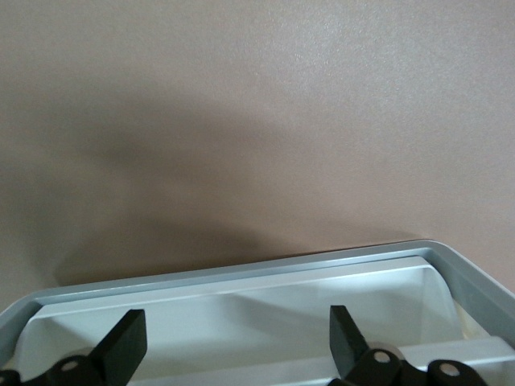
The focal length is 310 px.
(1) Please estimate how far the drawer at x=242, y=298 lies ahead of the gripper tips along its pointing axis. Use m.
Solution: 0.023 m.
